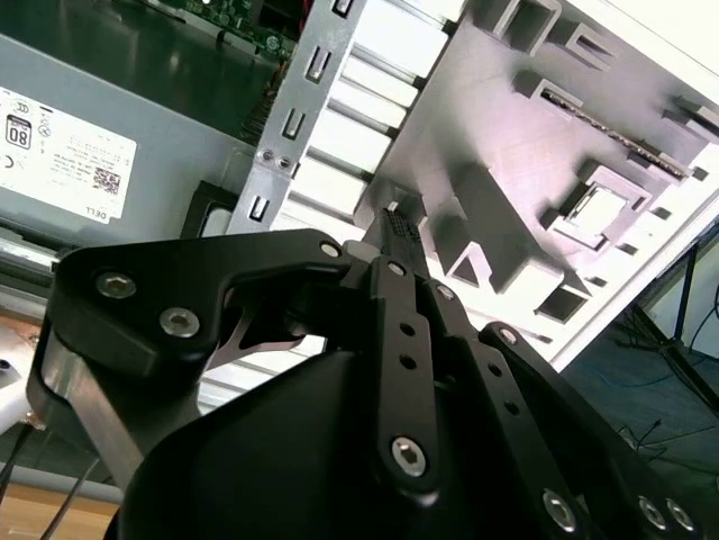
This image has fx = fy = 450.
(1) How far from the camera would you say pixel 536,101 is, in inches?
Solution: approx. 11.6 in
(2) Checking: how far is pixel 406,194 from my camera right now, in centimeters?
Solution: approx. 34.6 cm
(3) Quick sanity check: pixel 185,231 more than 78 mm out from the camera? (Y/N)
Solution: Y
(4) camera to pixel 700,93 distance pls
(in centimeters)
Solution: approx. 31.9 cm
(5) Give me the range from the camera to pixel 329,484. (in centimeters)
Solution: approx. 6.3 cm
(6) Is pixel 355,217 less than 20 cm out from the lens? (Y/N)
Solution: N
